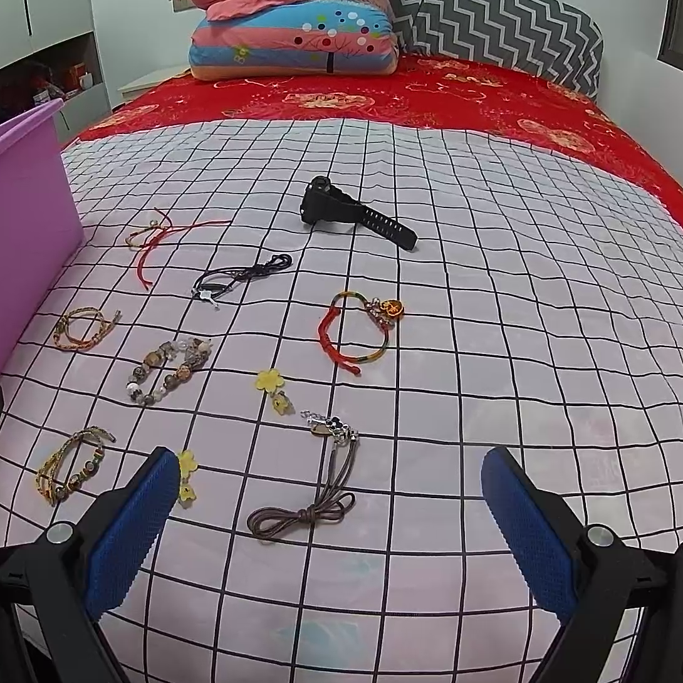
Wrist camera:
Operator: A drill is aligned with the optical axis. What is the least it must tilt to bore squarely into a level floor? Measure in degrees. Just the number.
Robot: 40
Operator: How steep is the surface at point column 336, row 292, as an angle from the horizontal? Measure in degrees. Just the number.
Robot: 0
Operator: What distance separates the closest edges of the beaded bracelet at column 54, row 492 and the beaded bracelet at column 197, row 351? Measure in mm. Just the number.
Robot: 34
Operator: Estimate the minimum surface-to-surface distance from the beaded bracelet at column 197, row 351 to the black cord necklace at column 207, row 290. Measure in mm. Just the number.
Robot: 45
